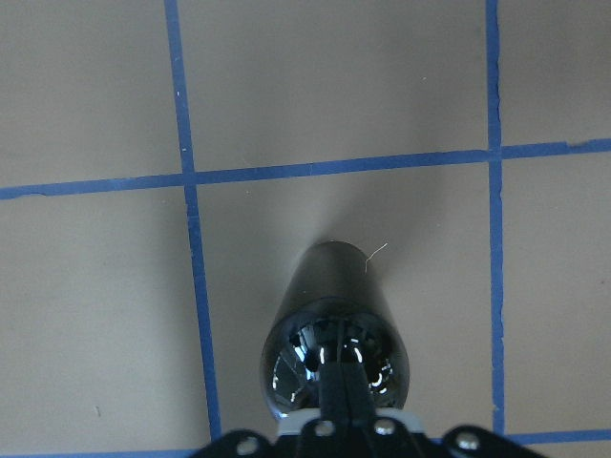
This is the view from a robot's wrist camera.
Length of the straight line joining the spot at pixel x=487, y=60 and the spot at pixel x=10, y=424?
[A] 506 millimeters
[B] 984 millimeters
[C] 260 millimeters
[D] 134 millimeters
A
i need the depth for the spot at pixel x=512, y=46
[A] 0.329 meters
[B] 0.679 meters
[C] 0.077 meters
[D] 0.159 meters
A
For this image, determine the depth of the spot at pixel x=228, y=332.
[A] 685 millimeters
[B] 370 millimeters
B
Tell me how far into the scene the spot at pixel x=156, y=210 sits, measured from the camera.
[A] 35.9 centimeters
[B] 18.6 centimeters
A
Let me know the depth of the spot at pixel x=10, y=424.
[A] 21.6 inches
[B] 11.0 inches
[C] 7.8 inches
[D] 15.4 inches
D
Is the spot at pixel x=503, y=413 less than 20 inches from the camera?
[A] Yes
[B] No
A
